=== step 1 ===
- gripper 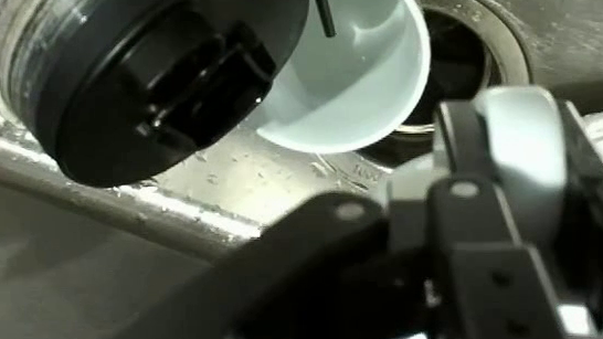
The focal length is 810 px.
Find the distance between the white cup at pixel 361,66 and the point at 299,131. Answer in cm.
4.0 cm

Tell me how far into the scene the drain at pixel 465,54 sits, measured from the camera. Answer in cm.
37.9 cm

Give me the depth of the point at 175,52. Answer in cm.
21.9 cm

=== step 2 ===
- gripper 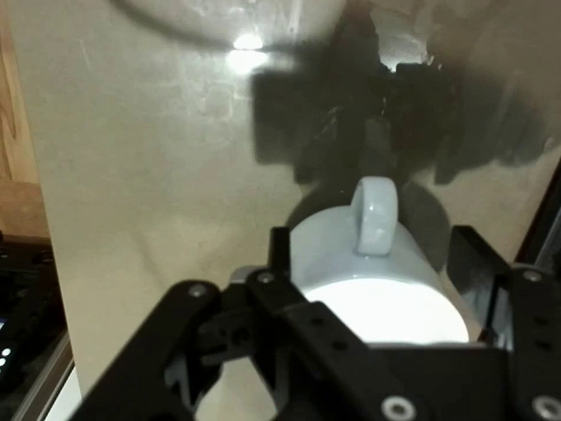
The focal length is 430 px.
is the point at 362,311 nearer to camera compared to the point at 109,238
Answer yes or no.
Yes

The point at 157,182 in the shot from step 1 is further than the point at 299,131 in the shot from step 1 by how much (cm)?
8.7 cm

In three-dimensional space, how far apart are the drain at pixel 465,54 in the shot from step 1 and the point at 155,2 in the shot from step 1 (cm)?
20.2 cm

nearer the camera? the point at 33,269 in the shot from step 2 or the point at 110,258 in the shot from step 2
The point at 110,258 in the shot from step 2

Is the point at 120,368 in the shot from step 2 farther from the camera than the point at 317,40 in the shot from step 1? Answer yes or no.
No

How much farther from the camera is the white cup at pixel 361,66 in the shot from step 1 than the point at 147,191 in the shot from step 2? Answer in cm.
12.4 cm

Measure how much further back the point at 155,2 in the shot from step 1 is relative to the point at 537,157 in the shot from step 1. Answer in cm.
7.2 cm

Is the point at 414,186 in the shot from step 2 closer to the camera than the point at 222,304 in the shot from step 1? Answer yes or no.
No

